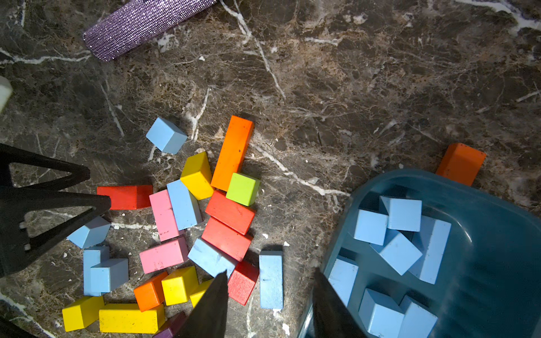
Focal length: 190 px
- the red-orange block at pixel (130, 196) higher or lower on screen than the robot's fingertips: higher
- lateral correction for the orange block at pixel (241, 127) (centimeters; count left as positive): 4
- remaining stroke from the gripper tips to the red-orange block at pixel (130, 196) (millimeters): 140
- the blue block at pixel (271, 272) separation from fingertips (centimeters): 15
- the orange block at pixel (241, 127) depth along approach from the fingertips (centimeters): 18
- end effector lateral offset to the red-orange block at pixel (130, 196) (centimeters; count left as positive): 18
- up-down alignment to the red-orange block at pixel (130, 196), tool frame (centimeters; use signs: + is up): -4
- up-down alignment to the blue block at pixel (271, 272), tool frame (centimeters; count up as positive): -12
